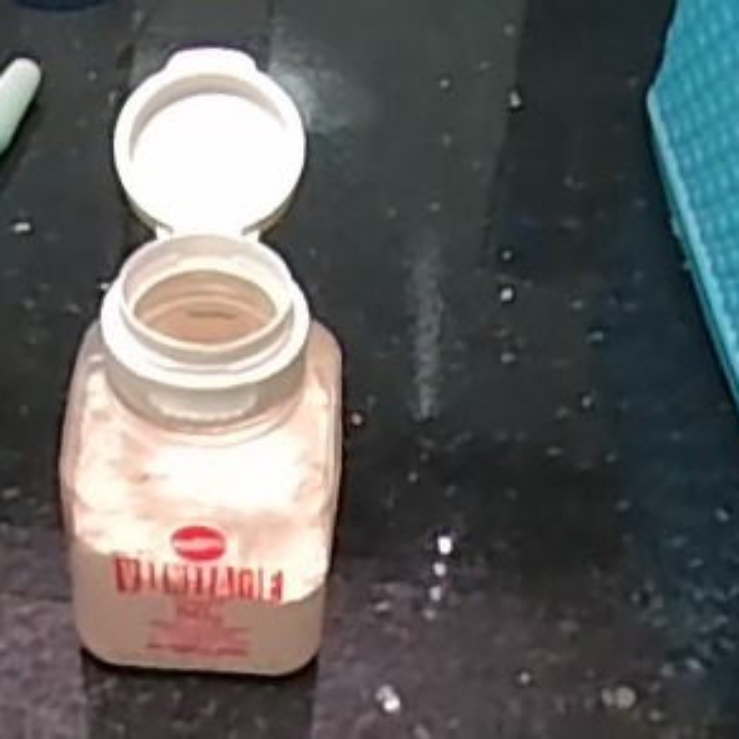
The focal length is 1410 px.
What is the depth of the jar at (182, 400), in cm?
22.7
